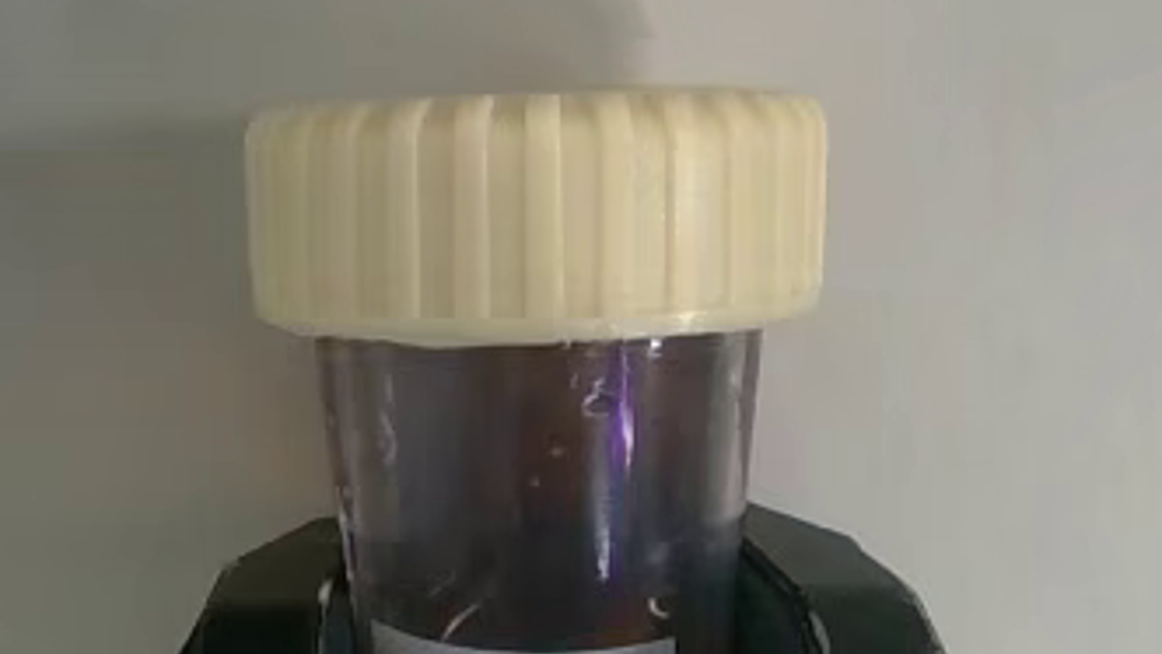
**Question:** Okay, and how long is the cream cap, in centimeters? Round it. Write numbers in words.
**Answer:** three centimetres

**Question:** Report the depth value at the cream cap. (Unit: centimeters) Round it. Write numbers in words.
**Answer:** seven centimetres

